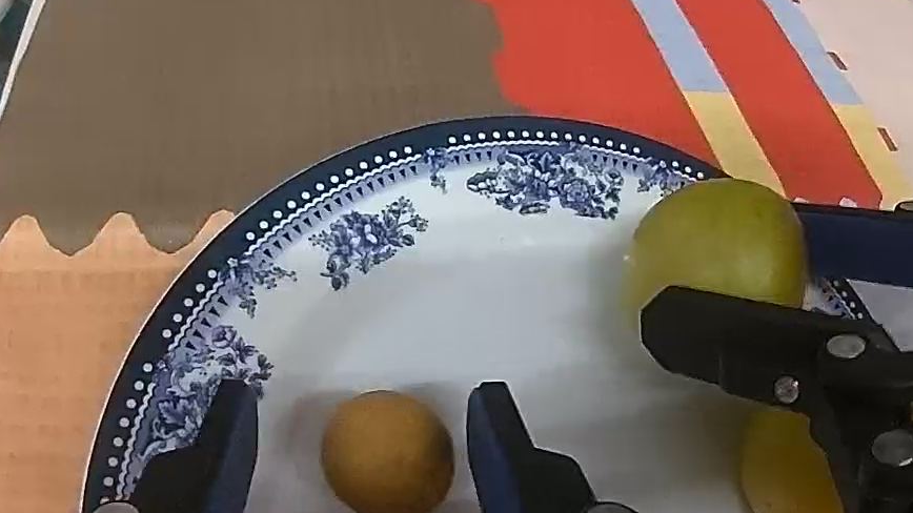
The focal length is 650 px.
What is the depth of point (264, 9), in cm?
21.8
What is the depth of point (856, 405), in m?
0.077
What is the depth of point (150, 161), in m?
0.178
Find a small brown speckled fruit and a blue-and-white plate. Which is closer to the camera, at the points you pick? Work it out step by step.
Small brown speckled fruit: at (389, 463), depth ≈ 11.5 cm
Blue-and-white plate: at (442, 258), depth ≈ 16.0 cm
Comparison: 11.5 < 16.0
Answer: small brown speckled fruit
